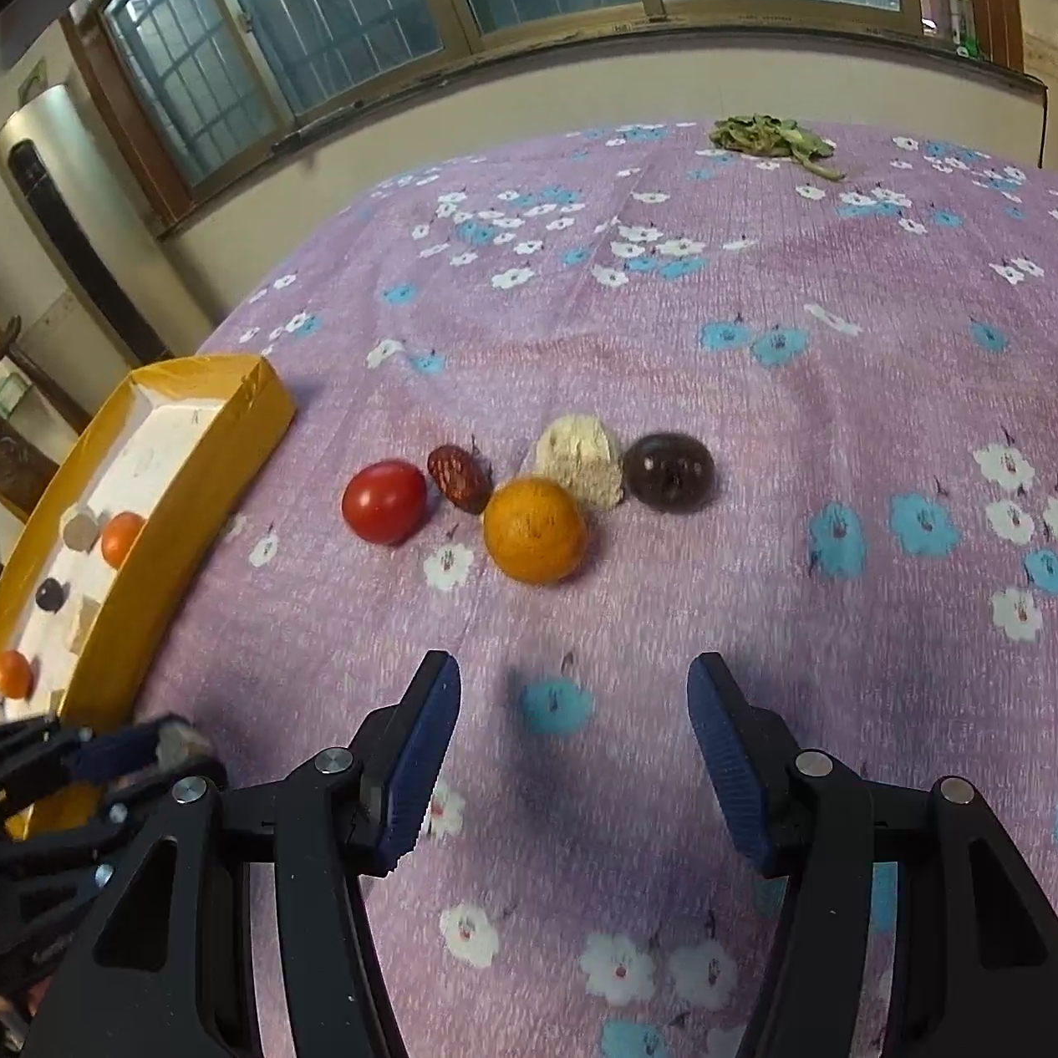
(1) Poking the purple cloth at column 927, row 365 so it moves toward the image's vertical centre line: left or right side?
Solution: right
(2) Drag the purple cloth at column 927, row 365 horizontally toward the nearest side edge of the frame. Which of its sides is at the back, left or right?
Solution: left
